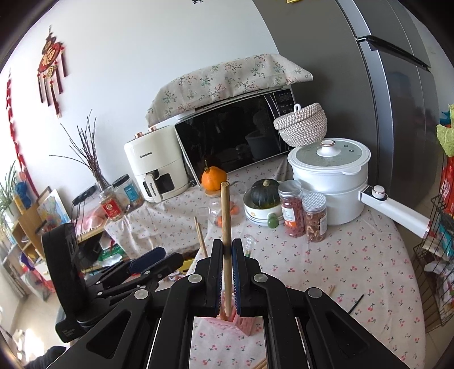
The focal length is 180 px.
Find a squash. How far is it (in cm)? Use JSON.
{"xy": [213, 176], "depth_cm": 51.4}
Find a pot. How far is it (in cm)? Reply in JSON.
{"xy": [331, 167], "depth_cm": 33.1}
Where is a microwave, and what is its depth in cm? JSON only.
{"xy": [232, 133], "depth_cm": 58.6}
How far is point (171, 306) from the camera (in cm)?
6.1
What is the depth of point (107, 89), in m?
0.631
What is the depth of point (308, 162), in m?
0.390
